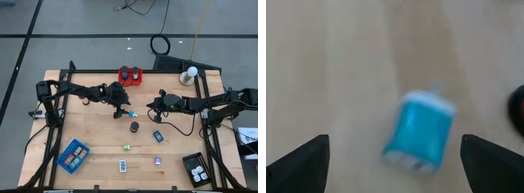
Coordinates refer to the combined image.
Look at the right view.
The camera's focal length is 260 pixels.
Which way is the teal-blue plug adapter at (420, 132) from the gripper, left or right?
right
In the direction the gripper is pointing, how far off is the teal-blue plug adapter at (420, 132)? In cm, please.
1.4
